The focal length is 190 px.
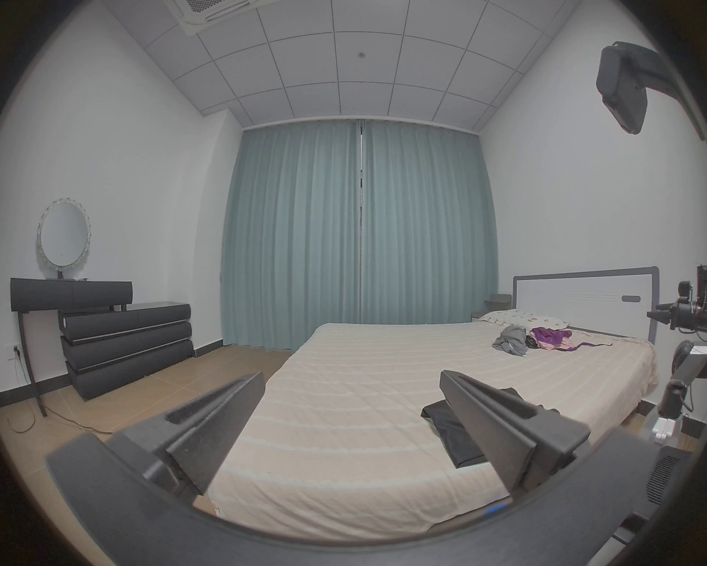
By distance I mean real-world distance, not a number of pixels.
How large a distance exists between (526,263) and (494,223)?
718 mm

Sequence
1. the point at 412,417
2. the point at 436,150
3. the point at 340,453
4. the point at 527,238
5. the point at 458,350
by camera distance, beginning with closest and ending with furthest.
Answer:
1. the point at 340,453
2. the point at 412,417
3. the point at 458,350
4. the point at 527,238
5. the point at 436,150

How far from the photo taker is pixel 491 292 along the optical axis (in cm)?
202.4

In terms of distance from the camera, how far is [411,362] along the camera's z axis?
79.1cm

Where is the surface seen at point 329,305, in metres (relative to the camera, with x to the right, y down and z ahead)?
(-0.253, 0.232, 1.990)

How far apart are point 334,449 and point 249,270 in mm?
2099

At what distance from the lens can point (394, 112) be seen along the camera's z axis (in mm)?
1897

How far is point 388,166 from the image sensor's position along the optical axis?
6.592ft

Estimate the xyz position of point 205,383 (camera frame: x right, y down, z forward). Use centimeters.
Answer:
(-111.2, 75.1, 111.6)

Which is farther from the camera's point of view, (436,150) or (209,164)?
(436,150)

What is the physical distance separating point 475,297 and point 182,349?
314.4cm

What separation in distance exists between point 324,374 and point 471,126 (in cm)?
327.7

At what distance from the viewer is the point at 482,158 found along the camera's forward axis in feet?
6.58

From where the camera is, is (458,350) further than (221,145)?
No

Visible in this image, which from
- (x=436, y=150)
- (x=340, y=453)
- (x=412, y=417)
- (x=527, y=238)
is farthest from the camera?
(x=436, y=150)

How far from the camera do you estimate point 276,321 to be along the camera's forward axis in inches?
78.83

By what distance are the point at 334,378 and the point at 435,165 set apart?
98.51 inches

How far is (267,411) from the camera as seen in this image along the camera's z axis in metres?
0.41

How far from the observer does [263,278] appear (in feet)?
6.58

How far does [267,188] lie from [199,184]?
2.546 feet

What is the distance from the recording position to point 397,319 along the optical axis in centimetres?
198.6

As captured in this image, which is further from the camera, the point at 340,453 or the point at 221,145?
the point at 221,145

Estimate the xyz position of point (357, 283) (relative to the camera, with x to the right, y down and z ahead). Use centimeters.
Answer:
(4.8, 0.4, 198.8)
